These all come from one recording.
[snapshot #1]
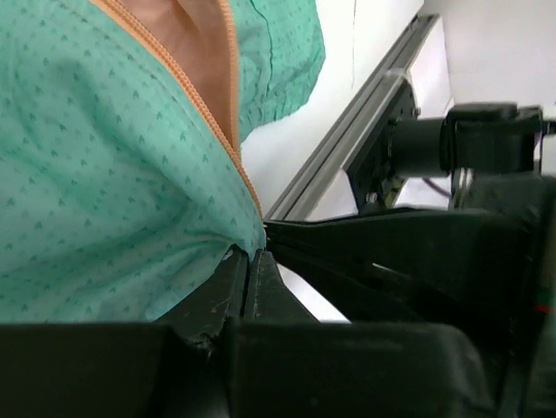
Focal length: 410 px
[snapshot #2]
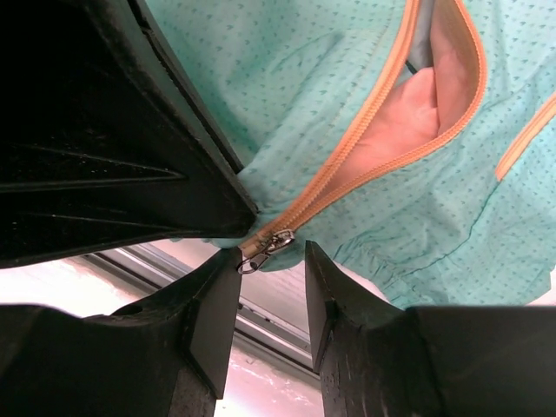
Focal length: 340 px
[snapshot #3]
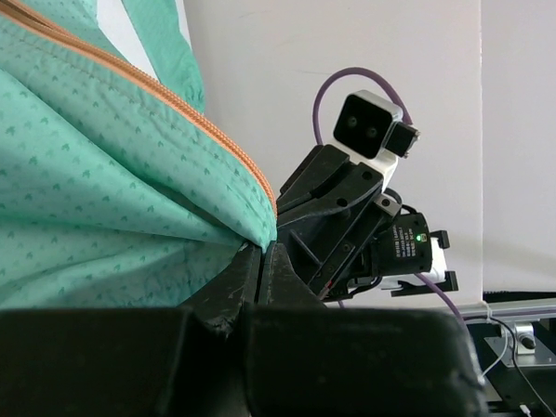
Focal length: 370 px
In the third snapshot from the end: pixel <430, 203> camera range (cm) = 59
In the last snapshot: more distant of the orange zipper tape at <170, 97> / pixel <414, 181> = pixel <414, 181>
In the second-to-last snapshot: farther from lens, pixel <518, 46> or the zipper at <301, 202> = pixel <518, 46>
